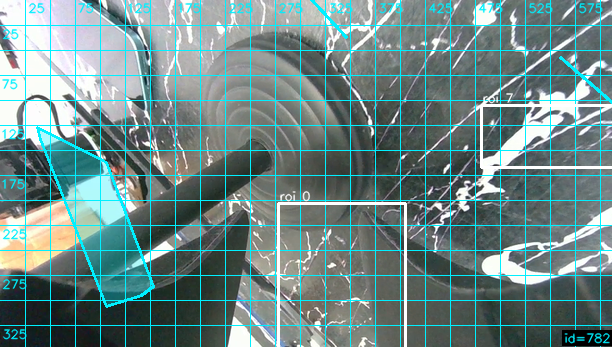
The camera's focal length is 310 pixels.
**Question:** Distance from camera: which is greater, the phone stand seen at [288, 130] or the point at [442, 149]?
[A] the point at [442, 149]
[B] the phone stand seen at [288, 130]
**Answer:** B

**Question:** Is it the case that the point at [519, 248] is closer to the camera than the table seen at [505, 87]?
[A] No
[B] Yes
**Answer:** A

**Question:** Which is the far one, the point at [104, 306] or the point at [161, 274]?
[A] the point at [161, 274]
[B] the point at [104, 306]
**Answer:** A

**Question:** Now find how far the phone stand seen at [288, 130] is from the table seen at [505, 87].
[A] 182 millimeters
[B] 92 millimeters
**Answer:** B

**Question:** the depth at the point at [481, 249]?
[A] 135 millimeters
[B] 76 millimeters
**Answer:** A

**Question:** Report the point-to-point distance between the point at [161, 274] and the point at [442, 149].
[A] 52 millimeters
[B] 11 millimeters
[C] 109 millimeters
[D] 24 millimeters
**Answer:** C

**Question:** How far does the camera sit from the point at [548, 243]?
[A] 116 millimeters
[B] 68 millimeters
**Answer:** A

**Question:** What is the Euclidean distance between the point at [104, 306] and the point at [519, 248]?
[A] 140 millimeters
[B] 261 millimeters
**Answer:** A

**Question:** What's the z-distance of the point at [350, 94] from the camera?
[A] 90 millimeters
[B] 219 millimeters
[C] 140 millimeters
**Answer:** C

